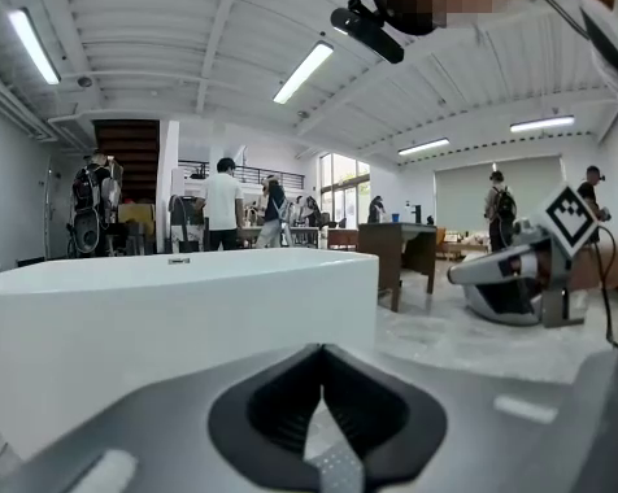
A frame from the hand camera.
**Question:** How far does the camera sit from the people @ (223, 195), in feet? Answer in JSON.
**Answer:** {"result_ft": 7.0}

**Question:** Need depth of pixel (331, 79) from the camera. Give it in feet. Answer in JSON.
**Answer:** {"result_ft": 7.3}

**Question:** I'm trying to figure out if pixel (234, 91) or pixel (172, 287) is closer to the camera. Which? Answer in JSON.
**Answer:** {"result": "pixel (172, 287)"}

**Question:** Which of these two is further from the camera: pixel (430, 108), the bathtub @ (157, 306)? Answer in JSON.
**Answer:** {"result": "pixel (430, 108)"}

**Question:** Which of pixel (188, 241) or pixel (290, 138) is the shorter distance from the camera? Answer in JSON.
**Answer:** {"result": "pixel (188, 241)"}

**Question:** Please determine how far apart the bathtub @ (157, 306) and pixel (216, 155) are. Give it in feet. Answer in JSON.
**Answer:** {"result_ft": 10.8}

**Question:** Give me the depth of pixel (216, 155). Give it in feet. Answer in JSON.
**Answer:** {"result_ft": 9.6}

